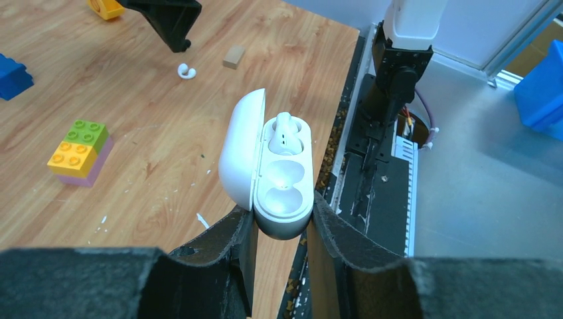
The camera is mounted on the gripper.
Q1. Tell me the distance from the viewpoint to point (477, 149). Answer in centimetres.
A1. 50.8 centimetres

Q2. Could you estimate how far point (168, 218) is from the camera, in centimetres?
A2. 32.5 centimetres

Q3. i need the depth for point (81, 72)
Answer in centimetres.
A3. 41.4 centimetres

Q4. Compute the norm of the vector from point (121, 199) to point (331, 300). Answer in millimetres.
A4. 323 millimetres

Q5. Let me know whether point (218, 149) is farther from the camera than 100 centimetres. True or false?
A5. False

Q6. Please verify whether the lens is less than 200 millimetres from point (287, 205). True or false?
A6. True

